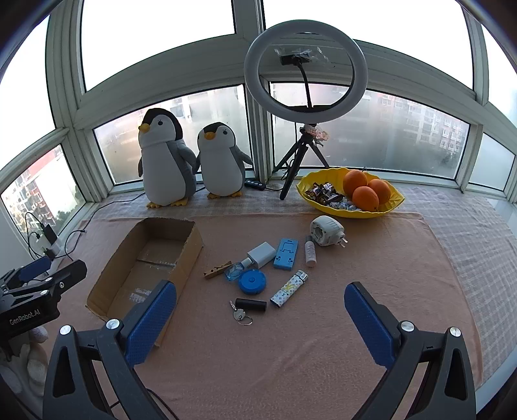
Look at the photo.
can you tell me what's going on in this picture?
robot arms surround a cloth-covered table with an open box and various small items on it, with two plush penguins and a ring light by the windows.

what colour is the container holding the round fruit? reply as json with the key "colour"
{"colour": "yellow"}

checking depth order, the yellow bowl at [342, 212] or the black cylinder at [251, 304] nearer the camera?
The black cylinder

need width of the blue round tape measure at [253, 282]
Approximately 5.0 cm

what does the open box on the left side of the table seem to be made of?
it seems to be made of cardboard.

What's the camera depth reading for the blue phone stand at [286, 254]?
Approximately 39.1 cm

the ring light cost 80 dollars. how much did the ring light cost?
80 dollars

